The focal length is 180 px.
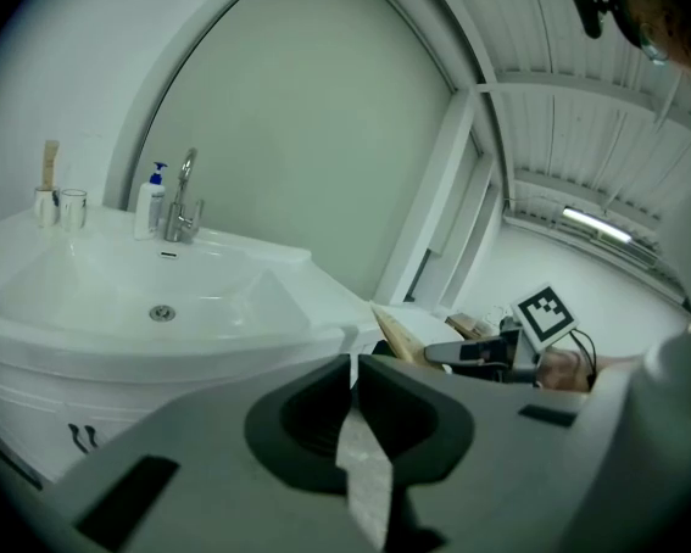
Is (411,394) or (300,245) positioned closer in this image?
(411,394)

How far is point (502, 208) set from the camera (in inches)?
106.29

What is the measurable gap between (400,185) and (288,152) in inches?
31.34

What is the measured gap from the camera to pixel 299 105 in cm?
57.5

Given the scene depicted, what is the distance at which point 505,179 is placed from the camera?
2.098 metres

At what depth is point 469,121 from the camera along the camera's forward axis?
1.079m

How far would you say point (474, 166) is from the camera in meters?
1.767

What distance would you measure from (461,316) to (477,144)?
2.125m

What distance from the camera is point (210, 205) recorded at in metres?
0.574

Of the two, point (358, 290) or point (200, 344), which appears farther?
point (358, 290)

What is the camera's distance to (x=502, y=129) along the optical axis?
122.9cm

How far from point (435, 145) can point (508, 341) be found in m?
1.622

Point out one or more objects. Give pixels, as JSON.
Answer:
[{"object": "faucet", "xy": [174, 219]}]

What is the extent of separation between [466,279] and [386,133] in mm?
2522

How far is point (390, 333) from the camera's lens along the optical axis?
0.265 m

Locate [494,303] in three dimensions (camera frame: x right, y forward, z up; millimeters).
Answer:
(2961, 3033, -590)

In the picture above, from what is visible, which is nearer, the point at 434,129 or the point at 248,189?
the point at 248,189

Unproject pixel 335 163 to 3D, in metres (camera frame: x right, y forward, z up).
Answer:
(-0.053, 0.806, 0.550)
